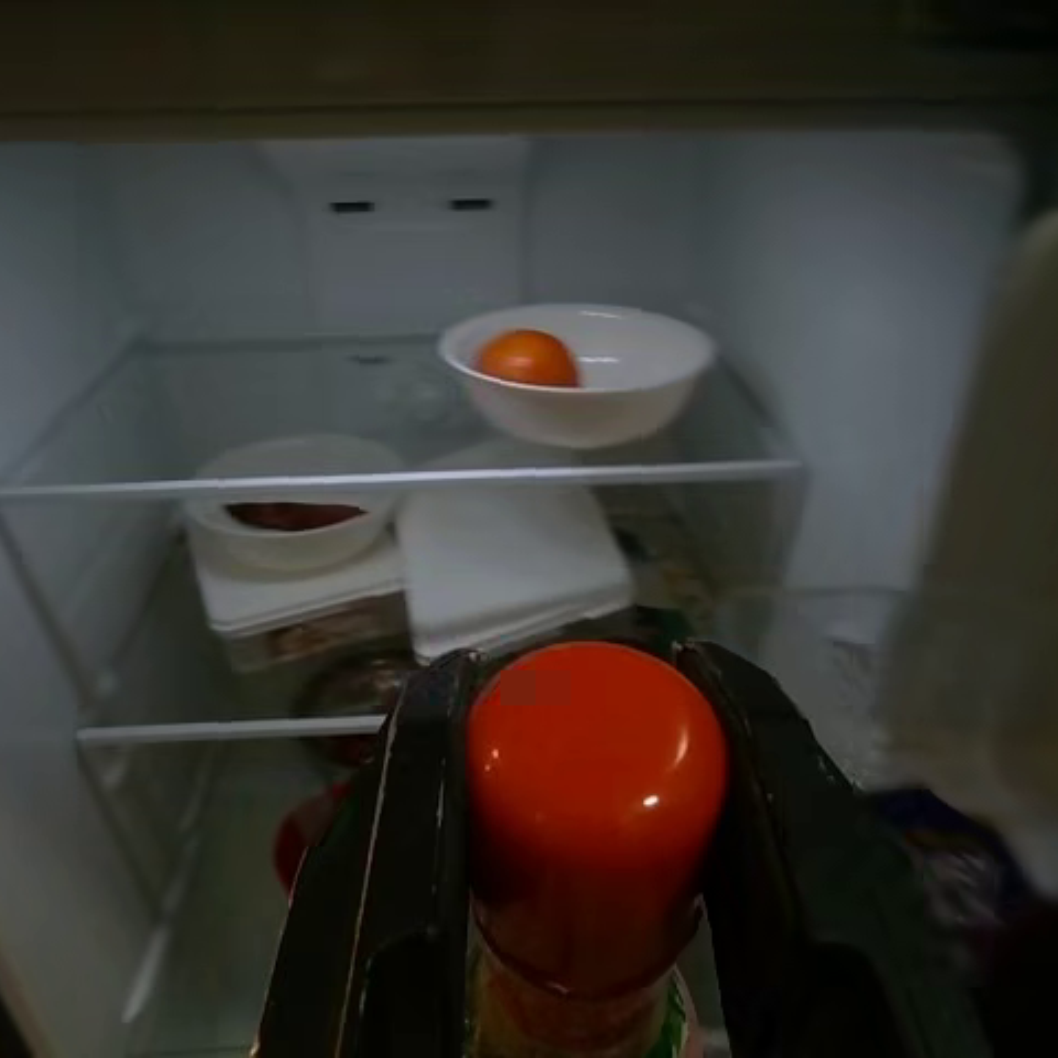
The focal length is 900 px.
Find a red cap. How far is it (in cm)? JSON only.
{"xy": [596, 748], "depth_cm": 7.7}
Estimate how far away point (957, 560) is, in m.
0.30
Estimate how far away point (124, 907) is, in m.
0.56
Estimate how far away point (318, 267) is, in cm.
65.2
